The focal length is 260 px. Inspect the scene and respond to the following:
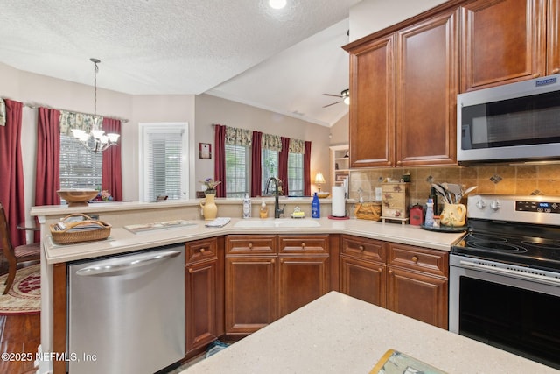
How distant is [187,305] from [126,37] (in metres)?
2.84

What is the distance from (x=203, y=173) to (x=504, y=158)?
4200mm

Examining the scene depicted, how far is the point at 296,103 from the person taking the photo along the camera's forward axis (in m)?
5.91

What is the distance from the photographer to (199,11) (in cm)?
239

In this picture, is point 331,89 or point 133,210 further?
point 331,89

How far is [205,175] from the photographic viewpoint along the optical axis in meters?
4.74

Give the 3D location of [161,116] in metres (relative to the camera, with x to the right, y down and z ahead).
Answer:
(-2.12, -1.25, 4.61)

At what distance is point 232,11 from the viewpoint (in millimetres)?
2404

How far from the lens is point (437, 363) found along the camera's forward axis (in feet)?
1.69

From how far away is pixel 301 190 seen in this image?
6.70m

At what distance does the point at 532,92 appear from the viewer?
1421 mm

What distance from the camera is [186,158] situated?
4.57 meters

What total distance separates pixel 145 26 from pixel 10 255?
2.80 metres

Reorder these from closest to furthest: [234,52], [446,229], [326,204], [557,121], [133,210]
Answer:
[557,121], [446,229], [133,210], [326,204], [234,52]

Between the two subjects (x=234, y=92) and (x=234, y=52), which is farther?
(x=234, y=92)

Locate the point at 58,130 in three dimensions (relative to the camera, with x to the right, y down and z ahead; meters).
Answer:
(-3.30, -0.83, 3.83)

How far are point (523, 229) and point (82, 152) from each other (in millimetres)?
5426

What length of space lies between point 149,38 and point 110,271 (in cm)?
257

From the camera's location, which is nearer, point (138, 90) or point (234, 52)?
point (234, 52)

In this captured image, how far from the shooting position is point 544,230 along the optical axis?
155cm

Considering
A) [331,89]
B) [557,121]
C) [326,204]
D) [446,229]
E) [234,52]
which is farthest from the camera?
[331,89]

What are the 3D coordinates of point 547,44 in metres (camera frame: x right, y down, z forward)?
(1.51, -0.80, 1.45)

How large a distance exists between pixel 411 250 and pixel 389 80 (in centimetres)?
132
